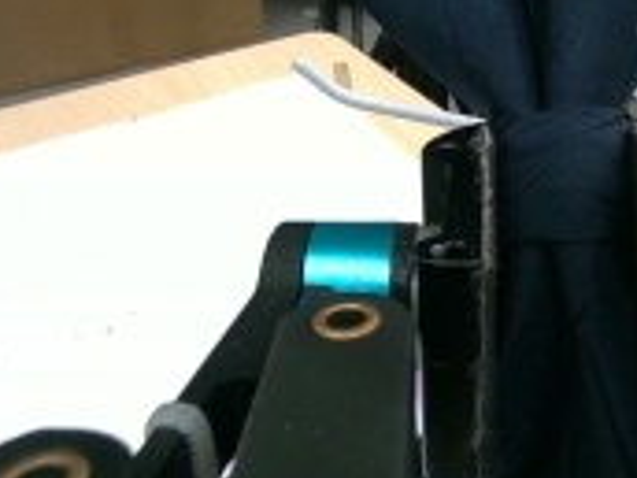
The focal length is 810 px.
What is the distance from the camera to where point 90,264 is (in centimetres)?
47.1

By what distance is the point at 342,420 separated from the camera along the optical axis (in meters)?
0.06

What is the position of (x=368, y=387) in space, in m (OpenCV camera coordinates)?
(0.004, 0.011, 0.062)

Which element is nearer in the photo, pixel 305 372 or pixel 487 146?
pixel 305 372

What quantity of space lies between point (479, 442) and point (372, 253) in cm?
2.3

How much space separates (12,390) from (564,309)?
354 mm

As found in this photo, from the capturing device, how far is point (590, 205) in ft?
0.33

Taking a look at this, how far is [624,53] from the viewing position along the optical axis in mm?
107

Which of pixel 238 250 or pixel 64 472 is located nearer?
pixel 64 472

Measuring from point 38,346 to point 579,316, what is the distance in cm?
36.9

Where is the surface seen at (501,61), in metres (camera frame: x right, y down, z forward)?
(0.026, -0.025, 0.110)

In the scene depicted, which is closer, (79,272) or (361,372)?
(361,372)

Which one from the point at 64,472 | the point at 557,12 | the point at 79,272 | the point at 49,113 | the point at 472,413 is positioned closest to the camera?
the point at 64,472

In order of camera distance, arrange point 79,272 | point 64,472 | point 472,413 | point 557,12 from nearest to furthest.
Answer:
point 64,472 → point 472,413 → point 557,12 → point 79,272

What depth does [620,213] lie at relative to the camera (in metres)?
0.10

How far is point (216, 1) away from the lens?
7.004 feet

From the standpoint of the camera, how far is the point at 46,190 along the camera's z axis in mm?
528

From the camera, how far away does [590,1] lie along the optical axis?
10.5 centimetres

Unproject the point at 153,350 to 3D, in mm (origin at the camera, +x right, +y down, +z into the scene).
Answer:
(-76, 52, 417)

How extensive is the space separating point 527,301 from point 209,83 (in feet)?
1.88

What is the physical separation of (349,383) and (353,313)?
10mm

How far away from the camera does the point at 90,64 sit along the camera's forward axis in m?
2.10

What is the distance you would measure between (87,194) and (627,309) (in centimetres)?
46.3
